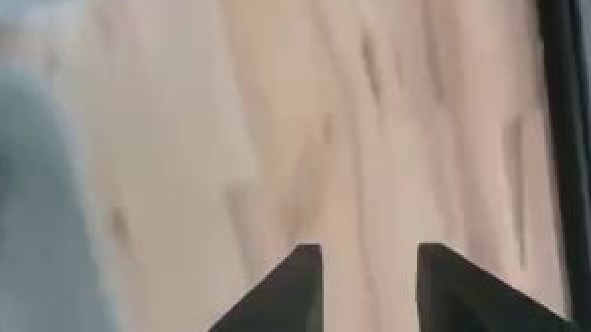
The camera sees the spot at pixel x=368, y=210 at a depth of 36.3 cm.
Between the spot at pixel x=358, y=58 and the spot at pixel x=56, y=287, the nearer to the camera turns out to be the spot at pixel x=56, y=287.
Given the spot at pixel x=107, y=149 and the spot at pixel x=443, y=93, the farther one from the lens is the spot at pixel x=443, y=93.
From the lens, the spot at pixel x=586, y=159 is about 44.5 cm away.
